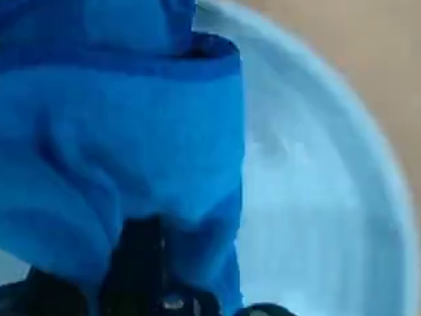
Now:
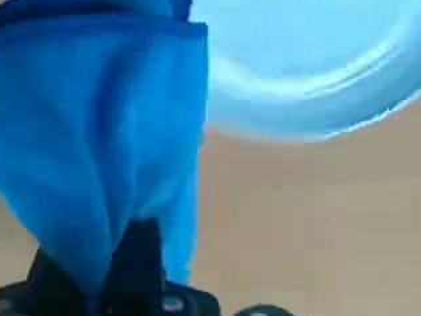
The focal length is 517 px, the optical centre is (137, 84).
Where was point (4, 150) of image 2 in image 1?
moved
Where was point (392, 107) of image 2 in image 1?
out of view
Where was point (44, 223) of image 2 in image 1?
moved
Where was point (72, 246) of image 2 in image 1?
moved
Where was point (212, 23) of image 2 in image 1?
out of view
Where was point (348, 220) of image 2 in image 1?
out of view
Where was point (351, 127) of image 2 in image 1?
out of view
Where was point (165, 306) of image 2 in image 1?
on the gripper
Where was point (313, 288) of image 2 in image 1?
out of view
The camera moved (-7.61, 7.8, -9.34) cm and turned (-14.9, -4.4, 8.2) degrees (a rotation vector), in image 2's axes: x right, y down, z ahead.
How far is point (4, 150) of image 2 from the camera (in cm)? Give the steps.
In image 1: it moved, so can't triangulate
Depth by eye ≈ 13.4 cm
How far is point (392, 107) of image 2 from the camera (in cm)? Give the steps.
In image 1: out of view, so can't triangulate
Depth by eye ≈ 29.2 cm
